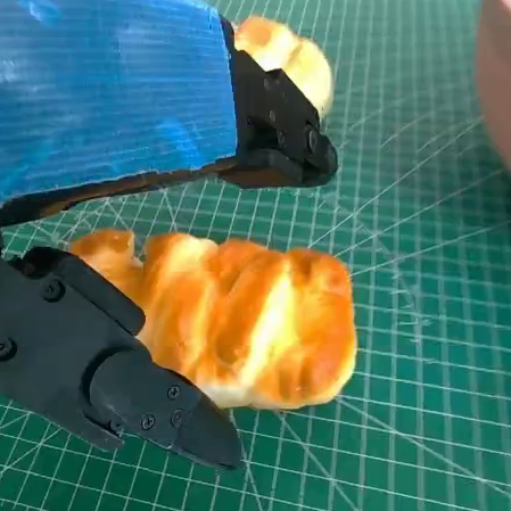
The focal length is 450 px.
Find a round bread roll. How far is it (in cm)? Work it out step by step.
Position in the image: (266, 39)
Endpoints: (244, 20), (332, 93)
Size in the image = √((332 − 244)² + (93 − 20)²) = 114 px
Real size ≈ 6.1 cm
Distance from the camera = focal length × real size ÷ size in the image = 450 × 6.1 ÷ 114 = 24.1 cm
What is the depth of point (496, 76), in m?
0.164
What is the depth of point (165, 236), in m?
0.174
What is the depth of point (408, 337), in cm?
18.1
